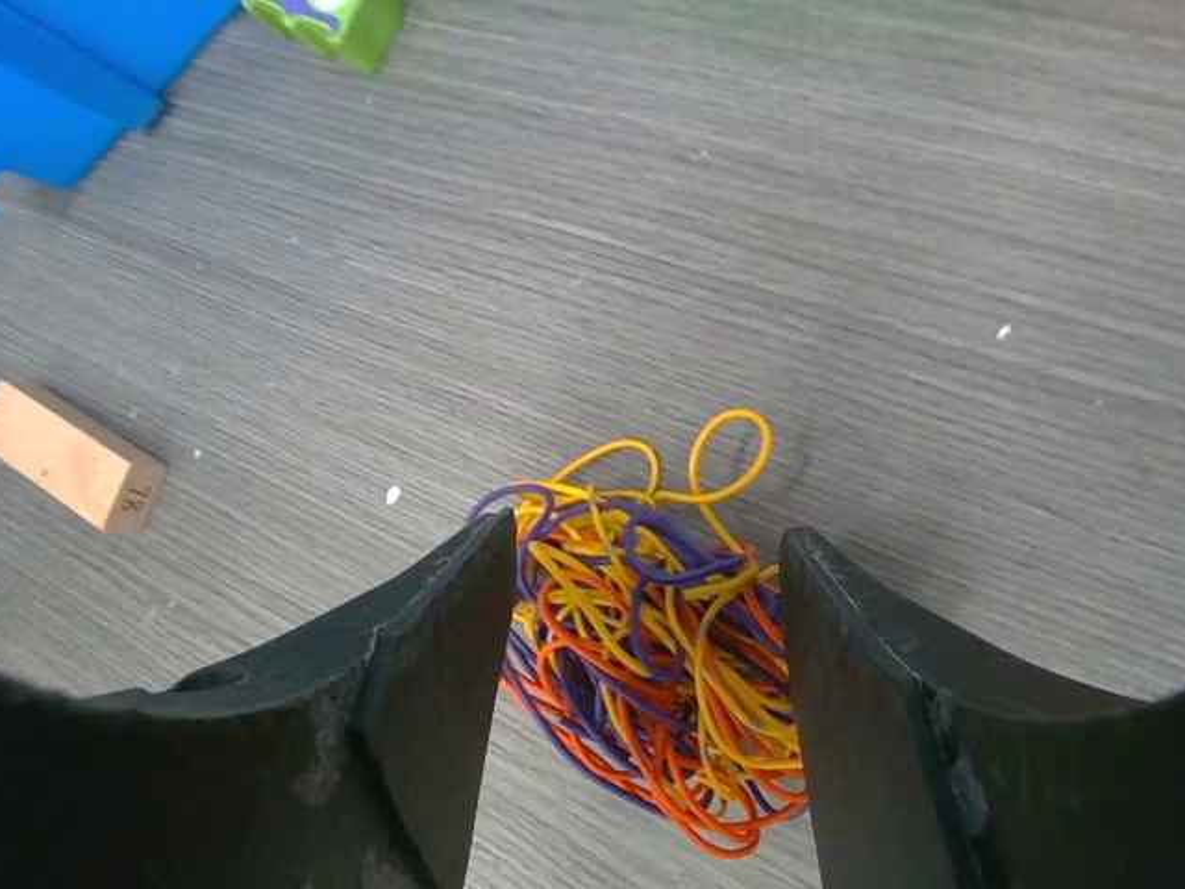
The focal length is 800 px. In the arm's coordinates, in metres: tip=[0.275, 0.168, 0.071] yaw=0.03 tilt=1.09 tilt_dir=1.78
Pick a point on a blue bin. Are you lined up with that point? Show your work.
Blue bin: pixel (15, 82)
Going straight down, the gripper lands at: (667, 542)
Offset right in the image: about -0.224 m
Offset up in the image: about 0.153 m
Image right, in the arm's axes = (cos(yaw), sin(yaw)) = (cos(0.03), sin(0.03)) = (1.000, 0.030)
Image up, in the arm's axes = (-sin(yaw), cos(yaw)) = (-0.030, 1.000)
Move = offset right * image right + offset up * image up = -0.224 * (1.000, 0.030) + 0.153 * (-0.030, 1.000) = (-0.229, 0.146) m
New position = tip + move = (0.275, 0.168) + (-0.229, 0.146) = (0.046, 0.314) m
Distance to move = sqrt((-0.229)^2 + 0.146^2) = 0.272 m
Lined up (within 0.02 m)? 0.272 >= 0.02, so no
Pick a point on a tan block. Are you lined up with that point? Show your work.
Tan block: pixel (47, 439)
Going straight down, the gripper lands at: (667, 542)
Offset right in the image: about -0.232 m
Offset up in the image: about 0.040 m
Image right, in the arm's axes = (cos(yaw), sin(yaw)) = (cos(0.03), sin(0.03)) = (1.000, 0.030)
Image up, in the arm's axes = (-sin(yaw), cos(yaw)) = (-0.030, 1.000)
Move = offset right * image right + offset up * image up = -0.232 * (1.000, 0.030) + 0.040 * (-0.030, 1.000) = (-0.233, 0.033) m
New position = tip + move = (0.275, 0.168) + (-0.233, 0.033) = (0.042, 0.201) m
Distance to move = sqrt((-0.233)^2 + 0.033^2) = 0.235 m
Lined up (within 0.02 m)? 0.235 >= 0.02, so no
